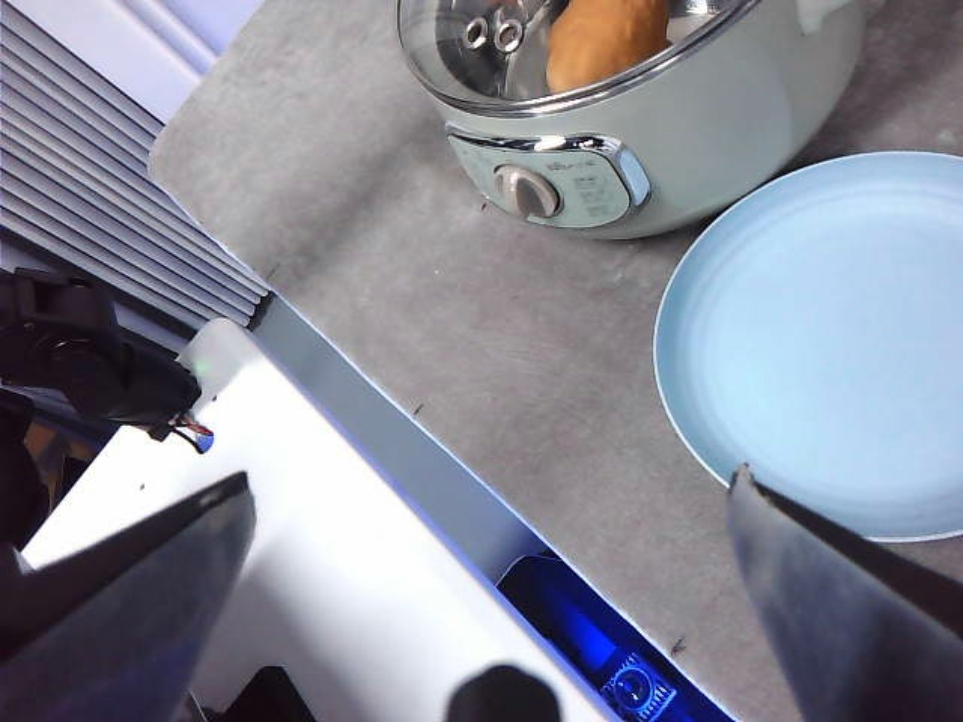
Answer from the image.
Is the gap between the fingertips and the light-blue plate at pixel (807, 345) smaller than 200 mm? Answer in JSON.
=> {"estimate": false}
